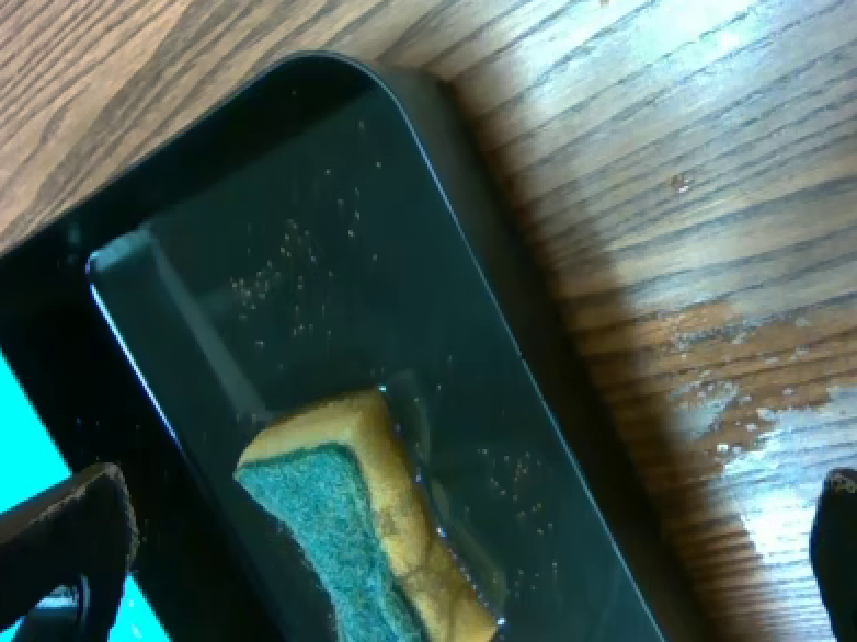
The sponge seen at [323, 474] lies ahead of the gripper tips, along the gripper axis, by 0.092 m.
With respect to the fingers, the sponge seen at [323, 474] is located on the left.
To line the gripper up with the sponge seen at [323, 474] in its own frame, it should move 0.044 m left and 0.079 m down.
